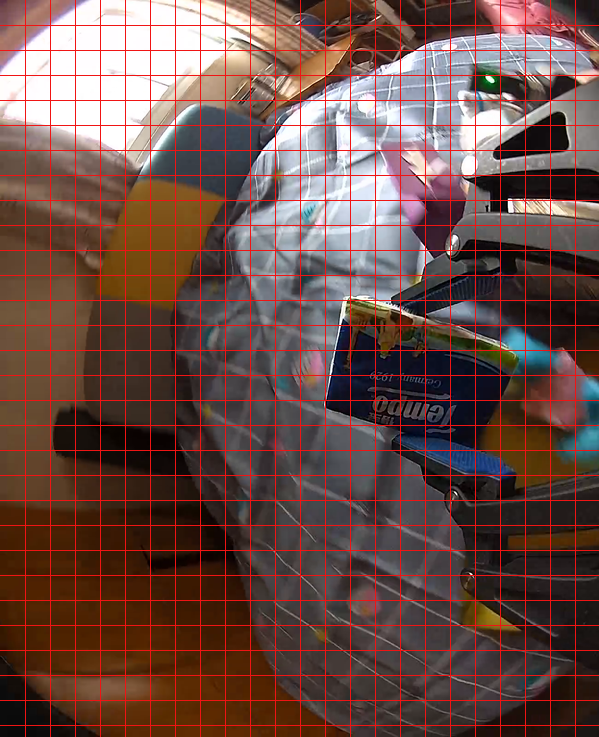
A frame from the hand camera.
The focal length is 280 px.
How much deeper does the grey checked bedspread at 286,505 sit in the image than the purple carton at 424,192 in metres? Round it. Roughly 0.26 m
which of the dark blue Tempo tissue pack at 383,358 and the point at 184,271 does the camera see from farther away The point at 184,271
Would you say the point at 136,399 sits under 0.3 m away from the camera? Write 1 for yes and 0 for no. 0
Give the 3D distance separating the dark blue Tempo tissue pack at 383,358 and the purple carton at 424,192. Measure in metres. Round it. Roughly 0.16 m
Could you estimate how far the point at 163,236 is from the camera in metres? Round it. Roughly 0.66 m
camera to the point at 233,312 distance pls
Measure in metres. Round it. Roughly 0.57 m
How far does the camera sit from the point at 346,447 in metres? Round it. Roughly 0.37 m
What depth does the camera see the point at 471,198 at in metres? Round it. Roughly 0.07 m
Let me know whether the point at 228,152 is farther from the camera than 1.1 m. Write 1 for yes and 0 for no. 0
